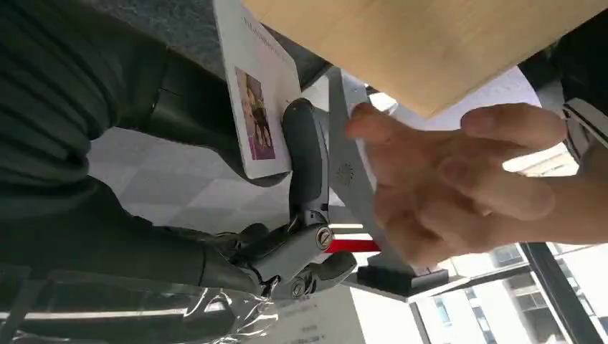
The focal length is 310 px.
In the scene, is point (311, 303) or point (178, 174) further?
point (311, 303)

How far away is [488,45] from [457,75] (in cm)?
5.6

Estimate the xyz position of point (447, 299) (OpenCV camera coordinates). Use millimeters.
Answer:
(1540, 1352, 3311)

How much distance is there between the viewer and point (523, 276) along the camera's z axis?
2.898 metres

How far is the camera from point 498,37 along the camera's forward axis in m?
0.413

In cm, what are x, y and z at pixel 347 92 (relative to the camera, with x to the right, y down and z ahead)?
(19.0, -36.4, 137.2)

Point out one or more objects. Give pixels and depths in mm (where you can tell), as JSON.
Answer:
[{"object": "light wooden board", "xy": [430, 44], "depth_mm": 387}, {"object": "grey stand", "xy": [358, 200], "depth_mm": 1277}, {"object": "white card", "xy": [258, 92]}]

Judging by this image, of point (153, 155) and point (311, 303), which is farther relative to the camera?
point (311, 303)

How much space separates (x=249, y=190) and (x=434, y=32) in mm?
2335

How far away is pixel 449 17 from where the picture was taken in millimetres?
354

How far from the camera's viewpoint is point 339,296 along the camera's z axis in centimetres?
306.8

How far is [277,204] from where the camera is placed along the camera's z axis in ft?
10.107

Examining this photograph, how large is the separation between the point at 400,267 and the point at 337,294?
85.16 inches

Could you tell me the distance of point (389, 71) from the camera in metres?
0.414

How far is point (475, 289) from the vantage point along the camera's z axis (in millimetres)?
3162

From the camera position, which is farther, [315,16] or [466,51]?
[466,51]

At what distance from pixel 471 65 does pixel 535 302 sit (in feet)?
10.789

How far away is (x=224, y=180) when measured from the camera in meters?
2.349
